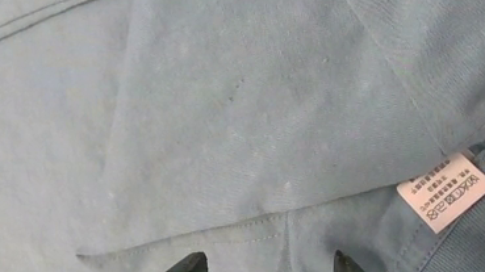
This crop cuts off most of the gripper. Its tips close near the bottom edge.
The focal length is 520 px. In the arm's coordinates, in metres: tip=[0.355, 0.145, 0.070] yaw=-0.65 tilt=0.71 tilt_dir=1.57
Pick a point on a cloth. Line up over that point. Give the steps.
Cloth: pixel (230, 101)
Going straight down, the gripper lands at: (326, 219)
Gap right in the image ≈ -0.037 m
Gap up in the image ≈ 0.039 m
Image right, in the arm's axes = (cos(yaw), sin(yaw)) = (cos(-0.65), sin(-0.65)) = (0.796, -0.605)
Image up, in the arm's axes = (-sin(yaw), cos(yaw)) = (0.605, 0.796)
Move = gap right × image right + gap up × image up = -0.037 × (0.796, -0.605) + 0.039 × (0.605, 0.796) = (-0.006, 0.053) m
Goal = tip + move = (0.355, 0.145) + (-0.006, 0.053) = (0.349, 0.198) m
Distance to move = √((-0.006)² + 0.053²) = 0.053 m
Lined up to begin with (within 0.02 m)? 0.053 ≥ 0.02, so no
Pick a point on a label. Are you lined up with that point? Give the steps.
Label: pixel (443, 193)
Going straight down, the gripper lands at: (326, 219)
Gap right in the image ≈ 0.039 m
Gap up in the image ≈ 0.015 m
Image right, in the arm's axes = (cos(yaw), sin(yaw)) = (cos(-0.65), sin(-0.65)) = (0.796, -0.605)
Image up, in the arm's axes = (-sin(yaw), cos(yaw)) = (0.605, 0.796)
Move = gap right × image right + gap up × image up = 0.039 × (0.796, -0.605) + 0.015 × (0.605, 0.796) = (0.040, -0.012) m
Goal = tip + move = (0.355, 0.145) + (0.040, -0.012) = (0.395, 0.133) m
Distance to move = √(0.040² + (-0.012)²) = 0.042 m
Lined up (within 0.02 m)? 0.042 ≥ 0.02, so no
